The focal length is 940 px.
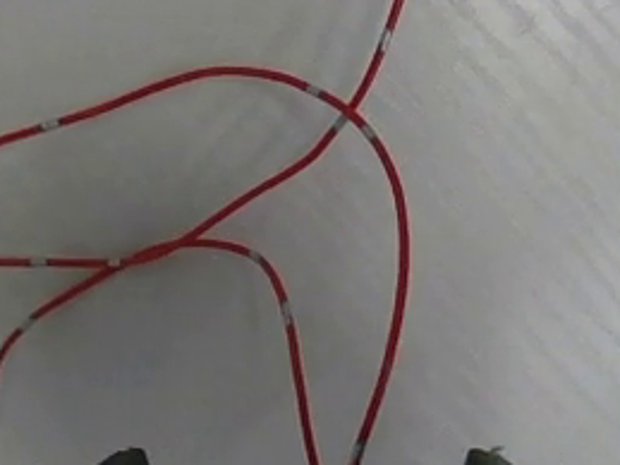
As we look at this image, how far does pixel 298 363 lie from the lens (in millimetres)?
173

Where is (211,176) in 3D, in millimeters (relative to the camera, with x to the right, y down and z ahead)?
(-17, -9, 168)

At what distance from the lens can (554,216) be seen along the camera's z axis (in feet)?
0.547

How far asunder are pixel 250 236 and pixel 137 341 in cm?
2.9

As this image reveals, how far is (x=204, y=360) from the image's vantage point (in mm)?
174

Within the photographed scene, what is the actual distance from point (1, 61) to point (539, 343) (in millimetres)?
107

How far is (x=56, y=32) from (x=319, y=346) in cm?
7.1

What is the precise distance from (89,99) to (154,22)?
0.017 metres

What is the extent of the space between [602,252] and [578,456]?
39 millimetres

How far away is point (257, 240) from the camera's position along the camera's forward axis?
0.170 m

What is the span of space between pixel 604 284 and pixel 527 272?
14mm

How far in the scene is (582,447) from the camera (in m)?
0.174

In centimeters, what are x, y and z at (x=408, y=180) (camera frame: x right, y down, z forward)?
(1.7, -0.9, 16.7)

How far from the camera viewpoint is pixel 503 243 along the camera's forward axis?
0.551 ft

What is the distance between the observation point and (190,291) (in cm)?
17.2

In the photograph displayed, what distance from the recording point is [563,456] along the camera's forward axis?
174 millimetres

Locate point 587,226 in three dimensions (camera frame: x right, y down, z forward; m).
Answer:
(0.049, -0.001, 0.167)

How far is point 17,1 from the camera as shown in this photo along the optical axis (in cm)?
16.5
